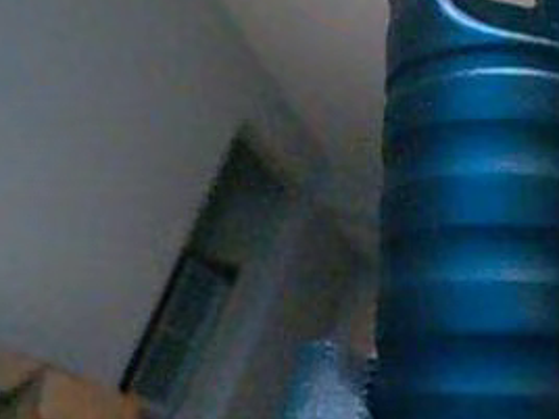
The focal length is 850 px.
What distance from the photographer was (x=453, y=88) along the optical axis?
0.270 ft

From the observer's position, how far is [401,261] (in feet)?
0.277

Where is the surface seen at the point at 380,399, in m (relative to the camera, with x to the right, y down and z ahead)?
(0.010, 0.019, 0.083)

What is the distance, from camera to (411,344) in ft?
0.262

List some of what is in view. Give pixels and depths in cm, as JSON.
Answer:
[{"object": "dustpan handle", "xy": [493, 382], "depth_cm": 7.4}]

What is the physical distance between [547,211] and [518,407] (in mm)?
19

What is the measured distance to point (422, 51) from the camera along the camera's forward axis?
85 millimetres

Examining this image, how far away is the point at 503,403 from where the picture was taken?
0.241 ft

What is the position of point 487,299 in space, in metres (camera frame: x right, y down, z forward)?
(0.019, 0.008, 0.076)

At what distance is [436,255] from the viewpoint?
0.080 metres

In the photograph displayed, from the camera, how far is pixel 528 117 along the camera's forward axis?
0.080 m

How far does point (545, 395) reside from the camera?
0.073 metres
